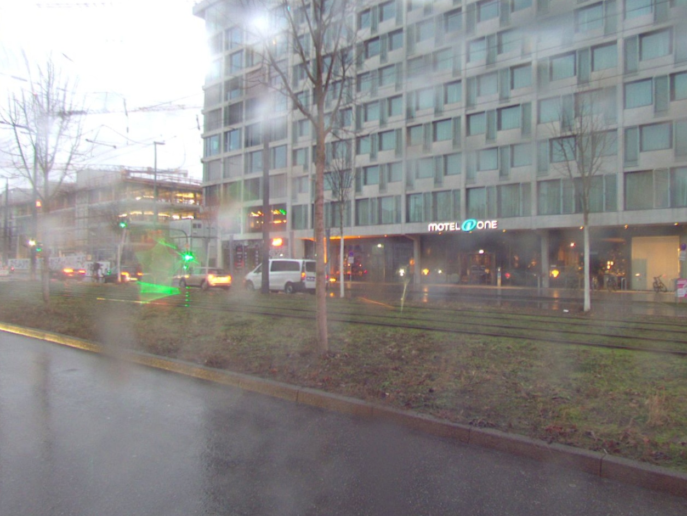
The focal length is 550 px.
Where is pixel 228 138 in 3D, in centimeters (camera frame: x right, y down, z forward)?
(-1400, -1427, 6712)

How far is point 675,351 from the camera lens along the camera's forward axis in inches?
312

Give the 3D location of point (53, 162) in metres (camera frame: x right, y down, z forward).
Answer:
(-7.54, -2.42, 14.44)

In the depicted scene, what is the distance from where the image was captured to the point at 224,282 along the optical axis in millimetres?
33548

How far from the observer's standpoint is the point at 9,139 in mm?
13957

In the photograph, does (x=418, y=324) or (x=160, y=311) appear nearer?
(x=418, y=324)

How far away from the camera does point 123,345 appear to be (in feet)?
29.0

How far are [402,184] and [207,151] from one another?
33.8 meters

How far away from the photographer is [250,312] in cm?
1500

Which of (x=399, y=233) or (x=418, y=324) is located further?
(x=399, y=233)

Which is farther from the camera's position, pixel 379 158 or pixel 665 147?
pixel 379 158

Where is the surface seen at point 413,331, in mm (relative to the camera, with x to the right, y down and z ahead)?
(1298, 1328, 10116)

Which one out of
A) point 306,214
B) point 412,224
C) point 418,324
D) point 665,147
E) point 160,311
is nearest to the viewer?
point 418,324

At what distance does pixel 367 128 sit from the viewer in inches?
325

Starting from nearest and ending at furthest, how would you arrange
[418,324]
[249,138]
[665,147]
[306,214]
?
[418,324], [665,147], [306,214], [249,138]

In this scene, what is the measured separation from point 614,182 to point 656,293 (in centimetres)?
724

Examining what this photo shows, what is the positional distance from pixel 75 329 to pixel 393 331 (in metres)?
6.19

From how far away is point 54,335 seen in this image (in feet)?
33.7

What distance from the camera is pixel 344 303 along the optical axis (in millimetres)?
18571

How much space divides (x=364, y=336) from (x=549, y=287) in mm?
33201

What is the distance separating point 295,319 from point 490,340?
17.0 ft

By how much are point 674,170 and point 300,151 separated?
111 ft

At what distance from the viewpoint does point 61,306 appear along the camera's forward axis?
58.6ft
